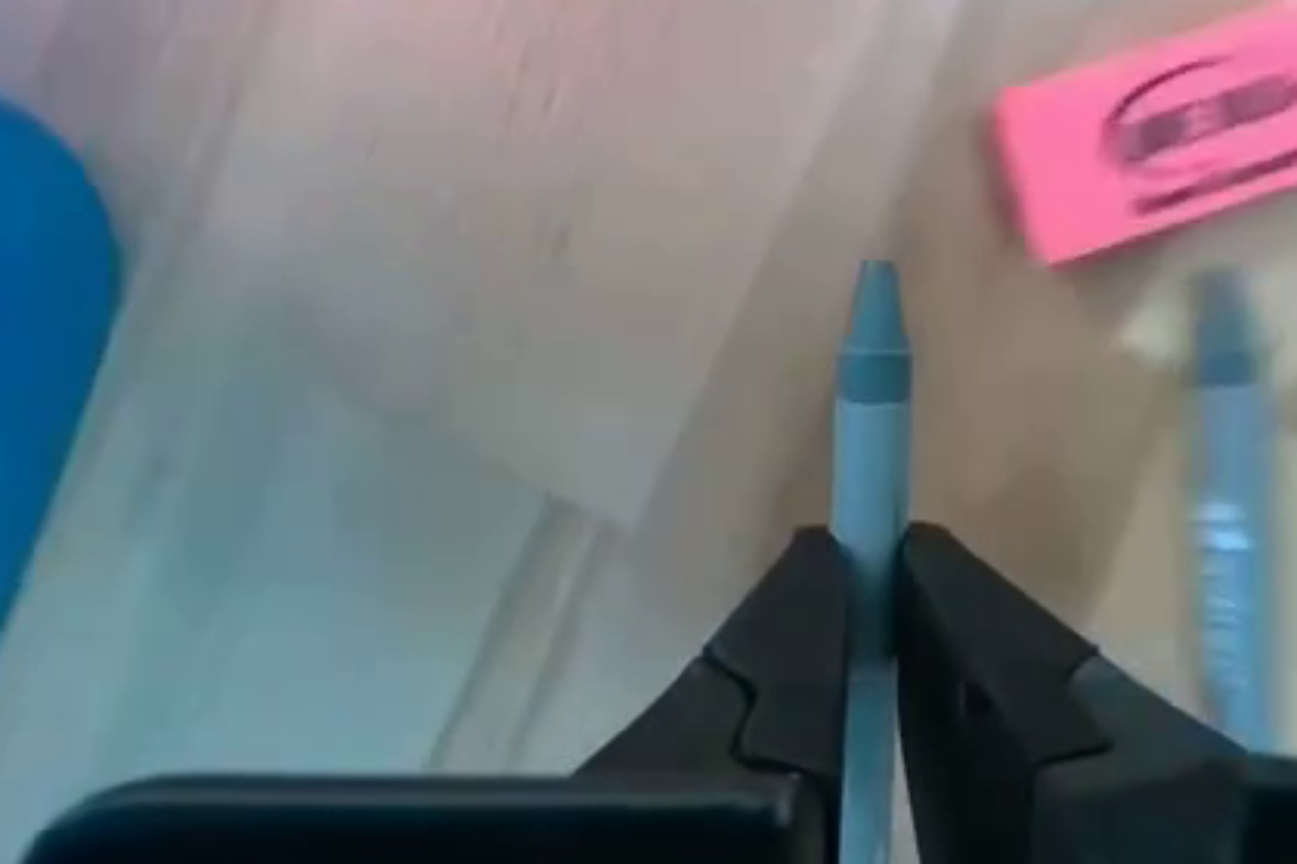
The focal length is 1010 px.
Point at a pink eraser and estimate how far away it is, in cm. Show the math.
Location: (1255, 103)
Edges: (1180, 38), (1233, 206)
Span in the image = √((1233 - 1180)² + (206 - 38)²) = 176 px
Physical span ≈ 2.0 cm
Depth = focal length · physical span / span in the image = 1010 · 2.0 / 176 = 11.5 cm
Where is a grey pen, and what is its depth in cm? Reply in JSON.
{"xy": [1233, 407], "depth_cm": 12.2}
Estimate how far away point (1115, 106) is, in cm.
11.5
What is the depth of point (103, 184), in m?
0.120
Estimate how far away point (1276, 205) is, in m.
0.124
